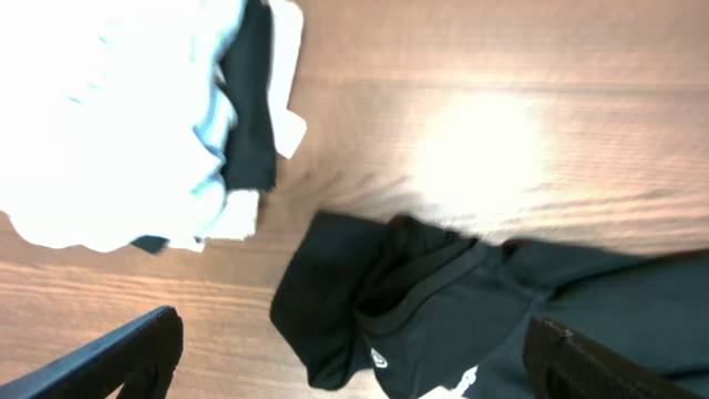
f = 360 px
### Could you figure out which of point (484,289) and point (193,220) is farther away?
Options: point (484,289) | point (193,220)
point (484,289)

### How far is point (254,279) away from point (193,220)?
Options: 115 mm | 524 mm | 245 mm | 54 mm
115 mm

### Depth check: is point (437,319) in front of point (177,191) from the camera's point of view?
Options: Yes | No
No

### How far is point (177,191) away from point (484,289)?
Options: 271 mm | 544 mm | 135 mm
271 mm

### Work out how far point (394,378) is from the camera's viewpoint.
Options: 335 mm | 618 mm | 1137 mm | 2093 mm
335 mm

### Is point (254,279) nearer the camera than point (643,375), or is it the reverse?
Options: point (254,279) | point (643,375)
point (643,375)

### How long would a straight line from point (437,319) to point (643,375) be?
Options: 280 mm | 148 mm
280 mm

